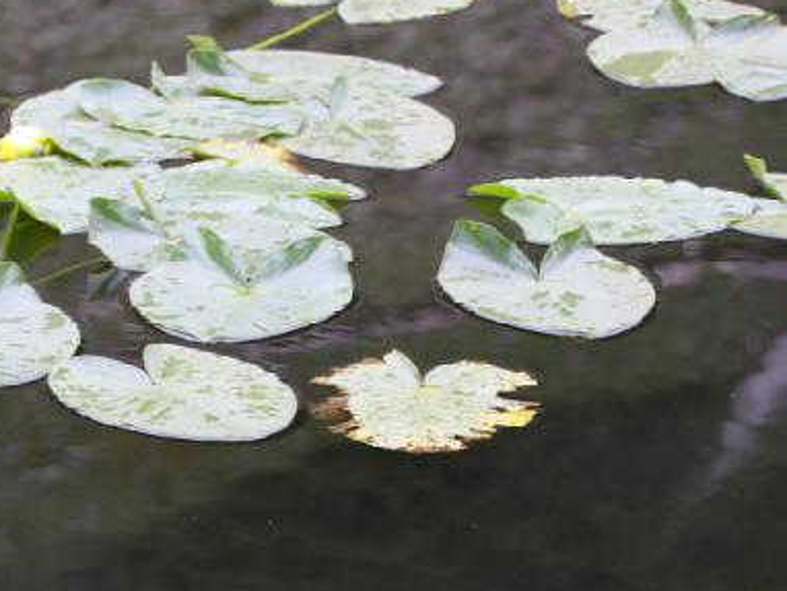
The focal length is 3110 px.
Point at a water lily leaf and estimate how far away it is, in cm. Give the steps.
Location: (614, 206)
Edge pixels: (470, 194), (750, 213)
Size in the image = √((750 − 470)² + (213 − 194)²) = 281 px
Physical size ≈ 27.6 cm
Distance from the camera = focal length × physical size / size in the image = 3110 × 27.6 / 281 = 305.5 cm
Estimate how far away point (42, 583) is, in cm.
253.5
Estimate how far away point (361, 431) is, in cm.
272.3
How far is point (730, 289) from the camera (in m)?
2.981
